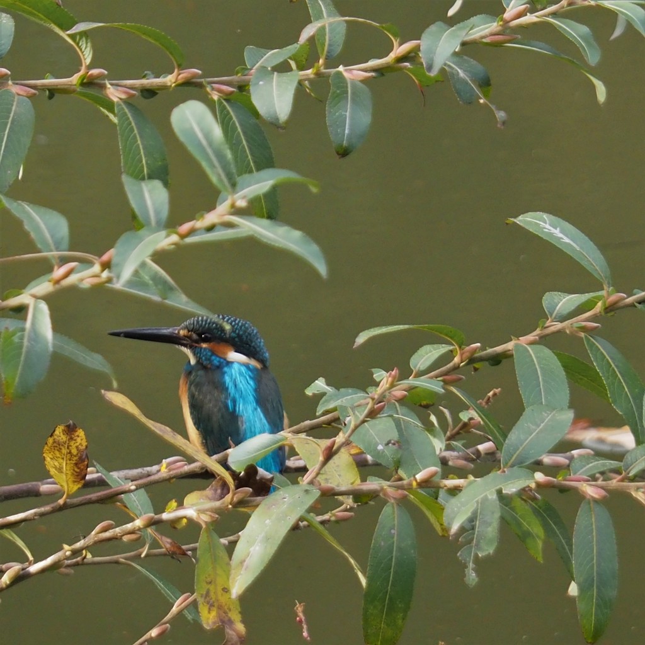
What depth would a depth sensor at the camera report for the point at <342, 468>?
65.3 centimeters

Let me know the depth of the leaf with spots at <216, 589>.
63.1 centimeters

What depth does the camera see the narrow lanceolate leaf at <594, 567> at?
62.8 centimeters

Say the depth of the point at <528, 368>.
67.0 centimeters

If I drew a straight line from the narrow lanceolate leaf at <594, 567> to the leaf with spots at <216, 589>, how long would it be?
18.4 centimeters

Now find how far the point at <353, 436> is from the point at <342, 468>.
2.0 centimeters

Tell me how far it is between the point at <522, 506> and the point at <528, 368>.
7.1 centimeters

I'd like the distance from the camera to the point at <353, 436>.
64.5 centimeters

